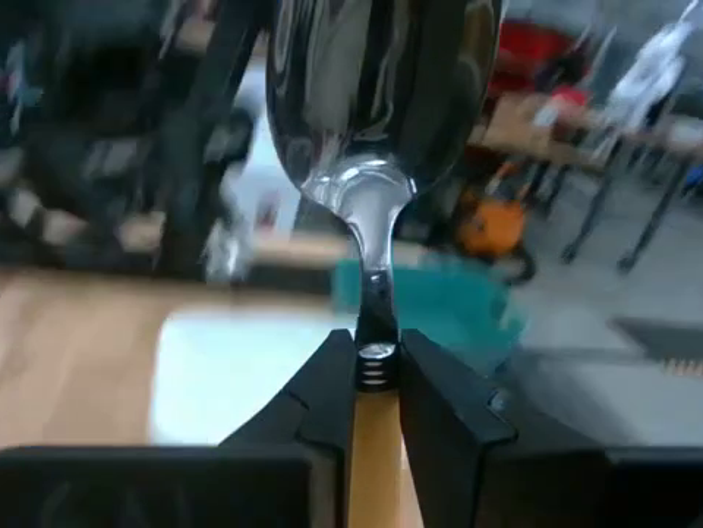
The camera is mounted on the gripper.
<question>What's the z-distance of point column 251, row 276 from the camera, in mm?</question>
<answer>That's 582 millimetres.</answer>
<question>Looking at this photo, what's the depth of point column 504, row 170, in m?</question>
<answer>That's 3.104 metres.</answer>
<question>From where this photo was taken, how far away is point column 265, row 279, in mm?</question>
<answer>Close to 587 millimetres.</answer>
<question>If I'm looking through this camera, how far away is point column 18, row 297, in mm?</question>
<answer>It's 464 millimetres away.</answer>
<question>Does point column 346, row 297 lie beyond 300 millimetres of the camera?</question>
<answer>Yes.</answer>
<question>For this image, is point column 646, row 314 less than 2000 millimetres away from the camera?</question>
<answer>No.</answer>
